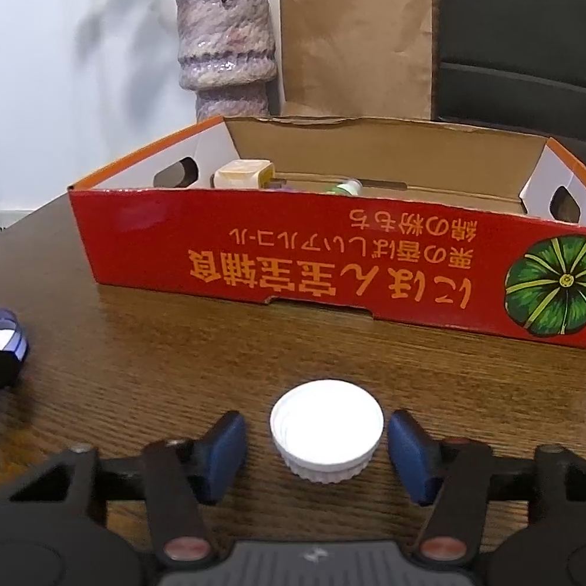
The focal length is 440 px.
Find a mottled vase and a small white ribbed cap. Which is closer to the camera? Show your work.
Mottled vase: pixel (225, 47), depth ≈ 45.3 cm
Small white ribbed cap: pixel (326, 437), depth ≈ 14.9 cm
Compare the depths: 14.9 < 45.3
Closer to the camera: small white ribbed cap
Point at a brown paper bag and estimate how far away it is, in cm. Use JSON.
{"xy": [357, 41], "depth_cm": 45.4}
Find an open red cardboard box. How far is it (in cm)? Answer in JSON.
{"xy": [316, 270], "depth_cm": 22.2}
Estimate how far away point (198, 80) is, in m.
0.478
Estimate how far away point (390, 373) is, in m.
0.200
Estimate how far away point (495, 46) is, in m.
0.373
